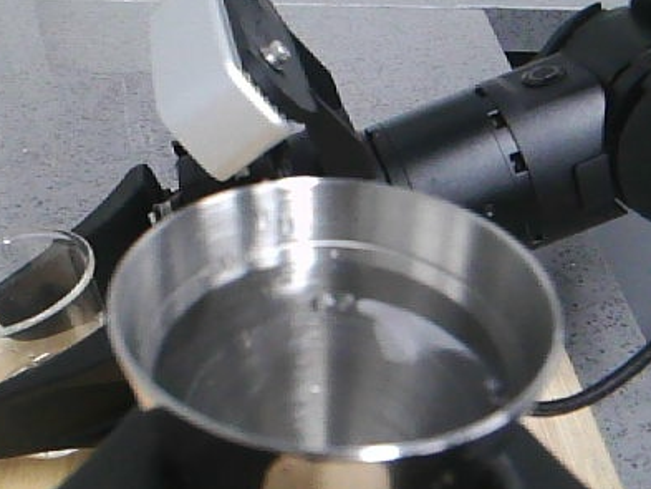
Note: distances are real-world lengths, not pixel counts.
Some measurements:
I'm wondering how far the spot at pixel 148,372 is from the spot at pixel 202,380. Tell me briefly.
Estimated: 1.1 cm.
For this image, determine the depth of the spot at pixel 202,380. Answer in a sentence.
The depth is 10.5 cm.
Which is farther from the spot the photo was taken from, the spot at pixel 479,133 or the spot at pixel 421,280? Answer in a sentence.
That would be the spot at pixel 479,133.
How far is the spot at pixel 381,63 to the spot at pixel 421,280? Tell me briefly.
Just about 49.4 cm.
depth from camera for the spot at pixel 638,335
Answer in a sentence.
That's 36.0 cm.
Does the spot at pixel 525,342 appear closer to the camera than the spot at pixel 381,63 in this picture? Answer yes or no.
yes
